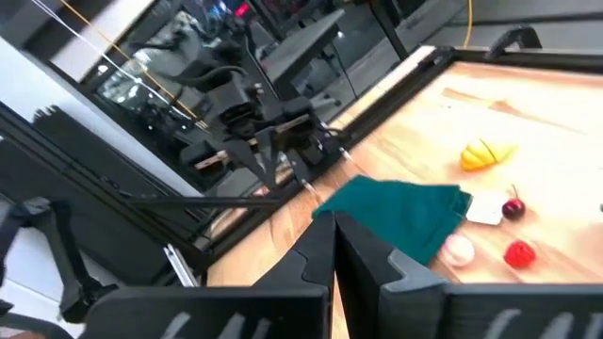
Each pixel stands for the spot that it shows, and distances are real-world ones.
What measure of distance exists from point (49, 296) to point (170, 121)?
1996mm

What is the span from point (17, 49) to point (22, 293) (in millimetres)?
2154

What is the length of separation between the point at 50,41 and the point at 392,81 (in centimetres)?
348.7

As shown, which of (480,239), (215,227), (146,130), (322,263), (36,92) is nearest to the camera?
(322,263)

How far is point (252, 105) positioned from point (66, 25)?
3.507m

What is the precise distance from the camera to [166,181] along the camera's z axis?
341.2cm

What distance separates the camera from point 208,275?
693mm

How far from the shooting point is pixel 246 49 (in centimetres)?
41.1

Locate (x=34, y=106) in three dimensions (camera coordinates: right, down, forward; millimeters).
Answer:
(-2495, -576, 2758)

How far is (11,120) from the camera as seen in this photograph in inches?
20.05

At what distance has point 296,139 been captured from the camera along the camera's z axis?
0.442 m

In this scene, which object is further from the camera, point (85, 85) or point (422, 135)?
point (85, 85)

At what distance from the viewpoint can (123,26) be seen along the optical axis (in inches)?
118.49

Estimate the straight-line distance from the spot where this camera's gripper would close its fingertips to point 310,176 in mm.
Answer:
569

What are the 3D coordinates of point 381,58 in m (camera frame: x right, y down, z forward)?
(0.854, -1.289, 3.533)

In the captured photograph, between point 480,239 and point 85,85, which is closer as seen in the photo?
point 480,239

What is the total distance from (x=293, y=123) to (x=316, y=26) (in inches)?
40.09

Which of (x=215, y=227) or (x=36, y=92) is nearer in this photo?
(x=215, y=227)

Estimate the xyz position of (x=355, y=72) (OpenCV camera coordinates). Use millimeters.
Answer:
(590, -1198, 3733)

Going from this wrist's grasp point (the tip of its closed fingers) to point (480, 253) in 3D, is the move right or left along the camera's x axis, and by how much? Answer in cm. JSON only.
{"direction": "right", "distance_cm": 18.3}

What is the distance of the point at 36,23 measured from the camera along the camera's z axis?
2.728m

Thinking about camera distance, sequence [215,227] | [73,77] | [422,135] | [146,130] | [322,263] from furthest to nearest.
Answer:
[146,130]
[73,77]
[215,227]
[422,135]
[322,263]

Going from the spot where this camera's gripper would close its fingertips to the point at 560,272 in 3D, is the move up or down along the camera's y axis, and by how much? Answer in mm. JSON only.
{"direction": "down", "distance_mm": 77}

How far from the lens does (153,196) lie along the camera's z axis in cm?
62.6

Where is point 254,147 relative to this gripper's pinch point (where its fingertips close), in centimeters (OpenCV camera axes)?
(-8.2, -4.9, 30.8)

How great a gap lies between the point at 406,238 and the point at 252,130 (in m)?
0.248

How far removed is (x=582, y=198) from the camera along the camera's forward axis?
312mm
